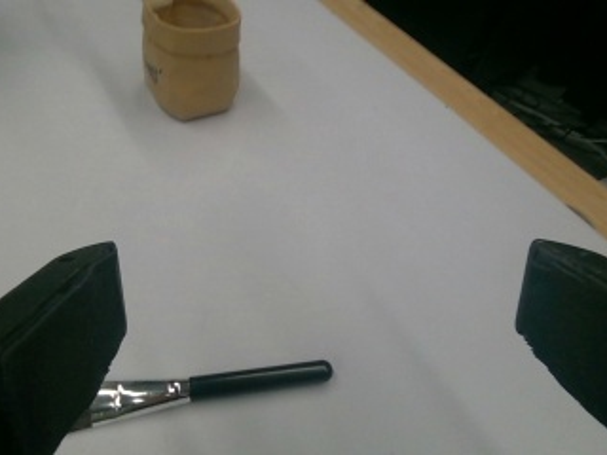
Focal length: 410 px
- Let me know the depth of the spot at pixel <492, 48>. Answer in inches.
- 56.9 inches, roughly.
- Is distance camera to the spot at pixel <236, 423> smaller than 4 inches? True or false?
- false
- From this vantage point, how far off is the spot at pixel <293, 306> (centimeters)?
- Around 24.7 centimeters.
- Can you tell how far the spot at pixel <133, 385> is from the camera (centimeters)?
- Around 19.9 centimeters.
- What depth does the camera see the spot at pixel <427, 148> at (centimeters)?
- Depth: 37.2 centimeters.
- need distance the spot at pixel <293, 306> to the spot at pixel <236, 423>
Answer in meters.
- Around 0.073 meters, point to point.
